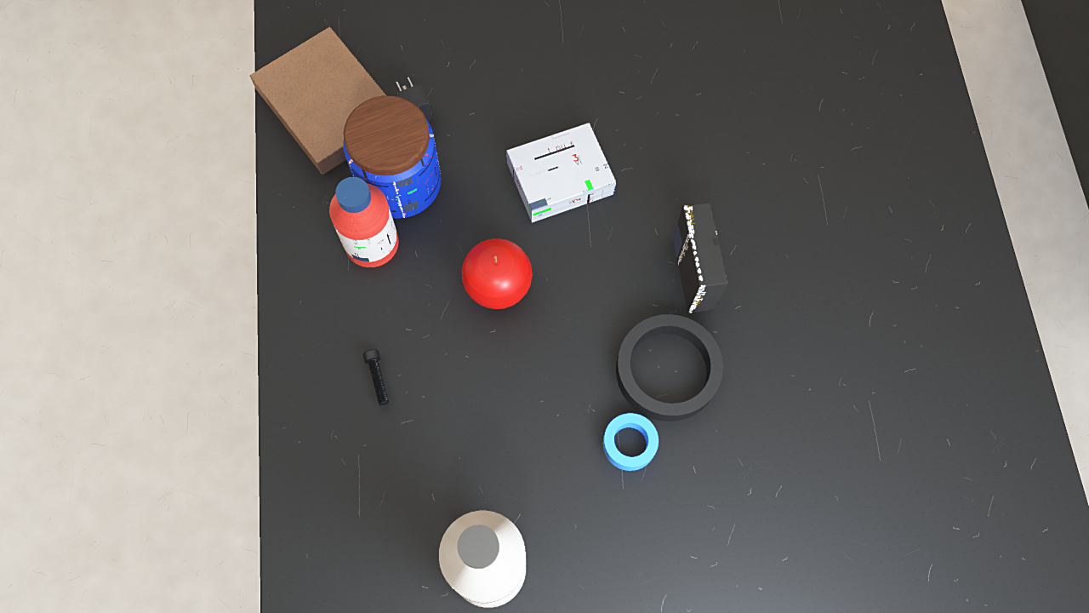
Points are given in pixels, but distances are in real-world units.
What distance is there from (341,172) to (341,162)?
1.1cm

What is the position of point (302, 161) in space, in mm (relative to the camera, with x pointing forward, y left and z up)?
(1015, 250, 150)

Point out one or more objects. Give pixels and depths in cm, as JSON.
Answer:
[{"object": "box", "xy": [699, 258], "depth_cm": 90.5}]

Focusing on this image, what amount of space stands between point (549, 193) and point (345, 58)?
0.264 meters

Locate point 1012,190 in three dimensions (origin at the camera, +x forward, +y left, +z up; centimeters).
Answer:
(188.4, -90.0, 22.3)

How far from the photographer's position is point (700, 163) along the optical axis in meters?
1.021

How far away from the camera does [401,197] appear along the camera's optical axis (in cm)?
94.7

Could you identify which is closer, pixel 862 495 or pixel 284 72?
pixel 862 495

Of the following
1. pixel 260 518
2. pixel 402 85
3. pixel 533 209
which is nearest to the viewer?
pixel 260 518

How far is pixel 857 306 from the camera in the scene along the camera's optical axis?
97.0 centimetres

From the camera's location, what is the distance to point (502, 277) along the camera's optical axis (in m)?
0.911

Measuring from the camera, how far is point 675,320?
93.6 cm

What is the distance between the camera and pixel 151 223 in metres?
1.835

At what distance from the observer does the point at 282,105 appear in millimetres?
1006

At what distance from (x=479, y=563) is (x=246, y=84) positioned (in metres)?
1.492

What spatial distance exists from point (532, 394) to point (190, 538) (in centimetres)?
96.6

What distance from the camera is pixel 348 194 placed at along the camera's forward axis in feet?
2.878

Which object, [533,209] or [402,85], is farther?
[402,85]
